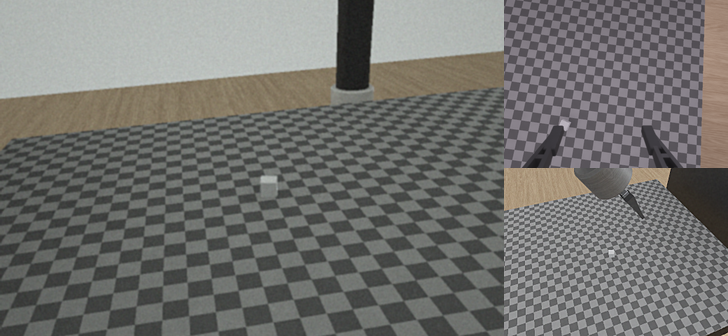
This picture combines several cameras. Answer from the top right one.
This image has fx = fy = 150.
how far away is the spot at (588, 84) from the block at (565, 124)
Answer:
Just about 11.4cm.
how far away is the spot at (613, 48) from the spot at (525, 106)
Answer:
Just about 27.4cm.
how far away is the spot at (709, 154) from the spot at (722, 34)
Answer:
Just about 108.7cm.
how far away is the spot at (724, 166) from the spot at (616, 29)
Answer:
Just about 147.9cm.
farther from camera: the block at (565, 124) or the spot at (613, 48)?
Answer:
That's the spot at (613, 48).
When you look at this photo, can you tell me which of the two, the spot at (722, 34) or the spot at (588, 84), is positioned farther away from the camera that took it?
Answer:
Probably the spot at (722, 34).
